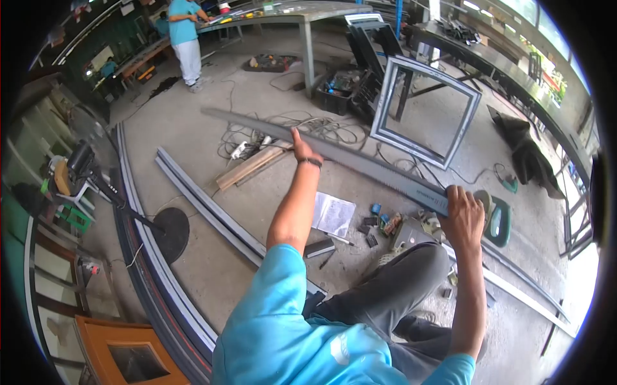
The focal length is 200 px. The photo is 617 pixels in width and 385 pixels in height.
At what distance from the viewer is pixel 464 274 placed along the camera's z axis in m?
0.262

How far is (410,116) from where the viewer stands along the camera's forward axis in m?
1.320

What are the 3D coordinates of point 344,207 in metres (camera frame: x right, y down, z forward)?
(0.213, 0.052, 1.014)

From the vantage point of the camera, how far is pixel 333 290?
2.671ft

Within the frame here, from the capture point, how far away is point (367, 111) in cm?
122.1

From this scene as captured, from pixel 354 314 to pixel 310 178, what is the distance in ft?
1.228

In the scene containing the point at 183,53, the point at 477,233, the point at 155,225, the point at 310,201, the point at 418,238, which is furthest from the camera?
the point at 183,53

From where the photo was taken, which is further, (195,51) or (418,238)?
(195,51)

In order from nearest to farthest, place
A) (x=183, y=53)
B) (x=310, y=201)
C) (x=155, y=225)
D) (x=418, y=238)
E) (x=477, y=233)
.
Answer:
(x=477, y=233), (x=310, y=201), (x=418, y=238), (x=155, y=225), (x=183, y=53)

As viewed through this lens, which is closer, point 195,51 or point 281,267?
point 281,267

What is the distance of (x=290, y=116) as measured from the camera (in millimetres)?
1387

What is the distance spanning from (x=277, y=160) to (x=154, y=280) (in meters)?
1.041

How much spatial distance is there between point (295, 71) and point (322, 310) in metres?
2.133

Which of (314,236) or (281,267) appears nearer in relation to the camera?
(281,267)

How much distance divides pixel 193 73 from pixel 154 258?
6.604 ft

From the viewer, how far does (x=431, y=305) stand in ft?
2.407

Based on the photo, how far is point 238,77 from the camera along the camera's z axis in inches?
73.50

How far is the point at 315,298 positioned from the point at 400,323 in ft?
1.278

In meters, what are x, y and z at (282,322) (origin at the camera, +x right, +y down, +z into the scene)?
(-0.024, 0.145, 0.196)

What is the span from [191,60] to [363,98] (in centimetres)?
181.5

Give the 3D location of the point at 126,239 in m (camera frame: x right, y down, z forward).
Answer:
(-1.214, 0.282, 0.917)

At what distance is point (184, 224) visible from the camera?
3.239ft

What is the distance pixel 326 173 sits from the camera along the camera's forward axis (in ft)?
3.739
